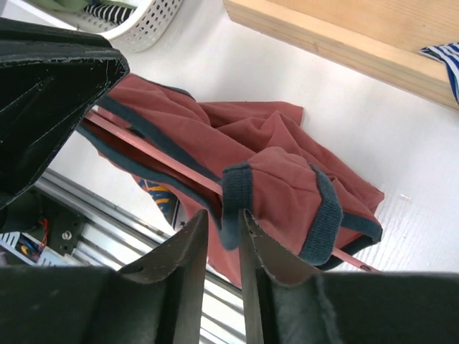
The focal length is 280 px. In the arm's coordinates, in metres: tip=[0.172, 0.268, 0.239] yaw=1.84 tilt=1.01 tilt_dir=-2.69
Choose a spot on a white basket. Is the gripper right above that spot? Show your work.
White basket: pixel (139, 32)
Spot straight below the gripper: (223, 212)
Offset right in the image: about -0.162 m
Offset up in the image: about 0.228 m
Image right, in the arm's axes = (cos(yaw), sin(yaw)) = (cos(1.84), sin(1.84)) = (-0.266, 0.964)
Image up, in the arm's axes = (-sin(yaw), cos(yaw)) = (-0.964, -0.266)
Move = offset right * image right + offset up * image up = -0.162 * (-0.266, 0.964) + 0.228 * (-0.964, -0.266) = (-0.177, -0.217) m
Goal = tip + move = (0.172, 0.268) + (-0.177, -0.217) = (-0.005, 0.051) m
Distance to move = sqrt((-0.177)^2 + (-0.217)^2) = 0.280 m
Lined up (within 0.02 m)? 0.280 >= 0.02, so no
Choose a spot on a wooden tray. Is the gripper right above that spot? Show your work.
Wooden tray: pixel (354, 44)
Spot straight below the gripper: (223, 212)
Offset right in the image: about 0.100 m
Offset up in the image: about 0.177 m
Image right, in the arm's axes = (cos(yaw), sin(yaw)) = (cos(1.84), sin(1.84)) = (-0.266, 0.964)
Image up, in the arm's axes = (-sin(yaw), cos(yaw)) = (-0.964, -0.266)
Move = offset right * image right + offset up * image up = 0.100 * (-0.266, 0.964) + 0.177 * (-0.964, -0.266) = (-0.197, 0.049) m
Goal = tip + move = (0.172, 0.268) + (-0.197, 0.049) = (-0.025, 0.317) m
Distance to move = sqrt((-0.197)^2 + 0.049^2) = 0.203 m
Lined up (within 0.02 m)? 0.203 >= 0.02, so no
